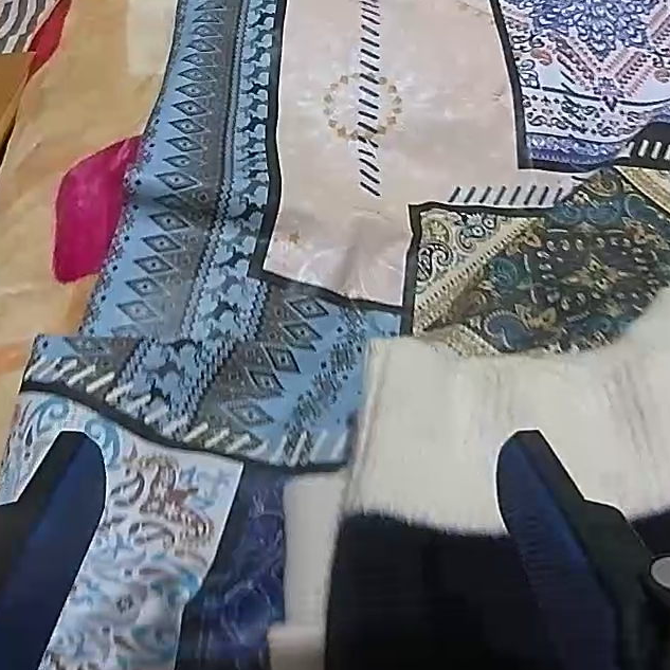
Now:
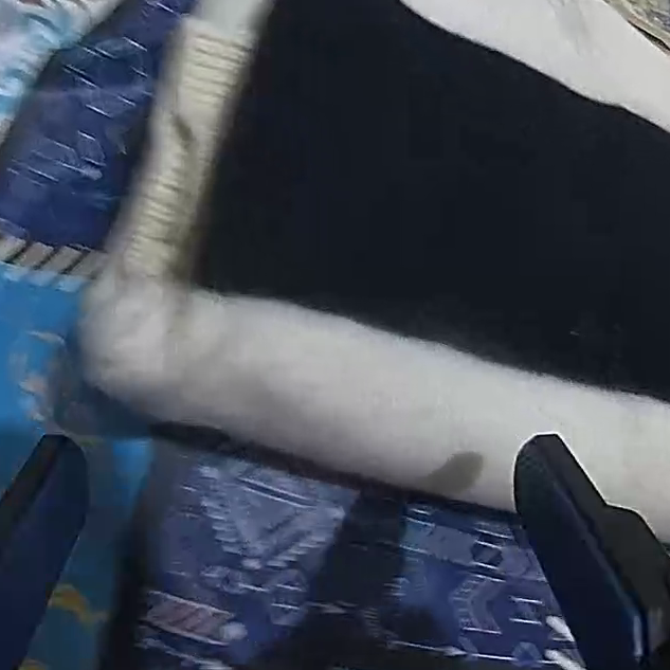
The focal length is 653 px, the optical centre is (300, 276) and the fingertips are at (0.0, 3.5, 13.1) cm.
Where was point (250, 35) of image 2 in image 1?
[318, 632]
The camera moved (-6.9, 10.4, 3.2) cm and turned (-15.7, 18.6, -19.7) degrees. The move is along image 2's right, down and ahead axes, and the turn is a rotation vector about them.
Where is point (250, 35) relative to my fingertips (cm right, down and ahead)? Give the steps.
Same point in image 1: (318, 632)
Lens distortion: too large to triangulate
Depth by eye ≈ 14.3 cm
Right of the camera ≈ -1.2 cm
Down from the camera ≈ -5.5 cm
Offset = (right, down, depth) − fingertips = (-1.2, -5.5, 14.3) − (0.0, 3.5, 13.1) = (-1.2, -9.0, 1.2) cm
Would the fingertips close on that exact spot? no
